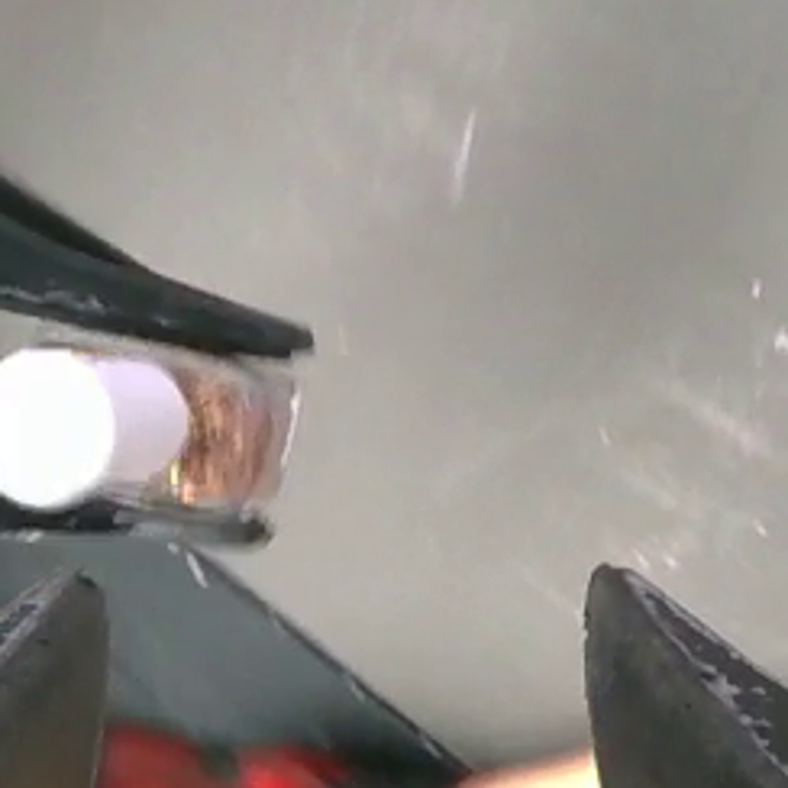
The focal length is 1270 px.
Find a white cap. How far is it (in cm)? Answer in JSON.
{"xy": [69, 424], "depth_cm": 13.2}
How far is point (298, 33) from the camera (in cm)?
43.8
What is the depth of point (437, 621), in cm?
44.2
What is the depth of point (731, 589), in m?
0.394
